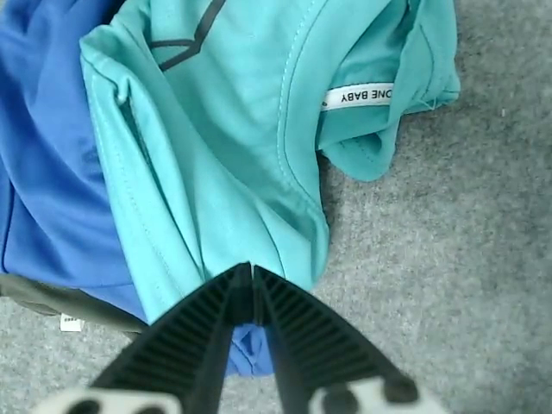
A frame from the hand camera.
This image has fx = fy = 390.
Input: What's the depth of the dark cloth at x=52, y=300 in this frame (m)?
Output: 0.207 m
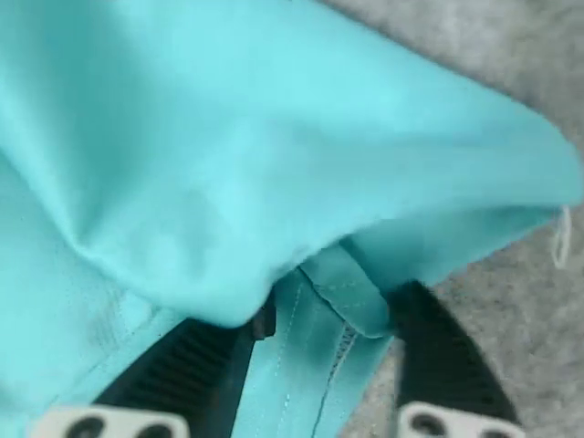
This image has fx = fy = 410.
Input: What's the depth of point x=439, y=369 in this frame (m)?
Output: 0.089 m
